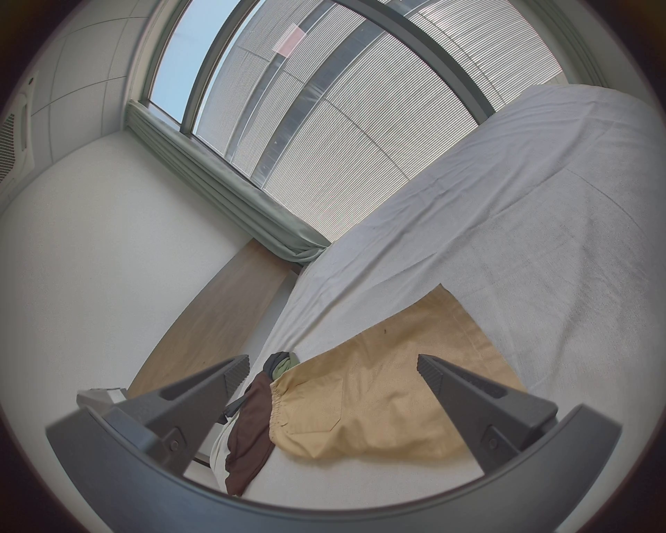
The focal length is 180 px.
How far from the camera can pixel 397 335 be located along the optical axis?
0.30 meters

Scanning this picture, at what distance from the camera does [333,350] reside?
36.2 centimetres

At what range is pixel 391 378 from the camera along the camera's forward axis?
0.24m

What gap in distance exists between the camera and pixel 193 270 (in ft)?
3.18

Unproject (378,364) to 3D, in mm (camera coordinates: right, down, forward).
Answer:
(82, 175, 293)

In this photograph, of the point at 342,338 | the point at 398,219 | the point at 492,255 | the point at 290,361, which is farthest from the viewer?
the point at 398,219

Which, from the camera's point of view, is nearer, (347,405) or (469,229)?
(347,405)

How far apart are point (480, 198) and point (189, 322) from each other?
51.63 inches

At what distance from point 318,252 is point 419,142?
0.99 meters

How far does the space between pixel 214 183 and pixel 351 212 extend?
1.04 meters

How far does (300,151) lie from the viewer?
102.9 centimetres

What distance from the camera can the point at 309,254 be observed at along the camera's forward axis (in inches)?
52.59

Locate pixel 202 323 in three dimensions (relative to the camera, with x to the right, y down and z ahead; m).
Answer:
(-0.722, 0.315, 0.830)

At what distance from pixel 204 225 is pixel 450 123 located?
175.9 cm

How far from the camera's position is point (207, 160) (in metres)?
1.02

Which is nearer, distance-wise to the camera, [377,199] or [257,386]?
[257,386]

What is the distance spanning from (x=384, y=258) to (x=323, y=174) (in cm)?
82.6

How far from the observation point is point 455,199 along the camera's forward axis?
1.415 ft

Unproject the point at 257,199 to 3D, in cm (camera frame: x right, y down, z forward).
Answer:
(-53.2, -47.5, 116.2)

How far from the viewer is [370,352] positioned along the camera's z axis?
319 mm

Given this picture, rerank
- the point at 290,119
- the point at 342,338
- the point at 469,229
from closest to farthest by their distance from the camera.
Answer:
the point at 469,229
the point at 342,338
the point at 290,119

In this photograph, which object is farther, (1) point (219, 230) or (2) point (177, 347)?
(1) point (219, 230)

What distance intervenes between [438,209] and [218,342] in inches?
45.82
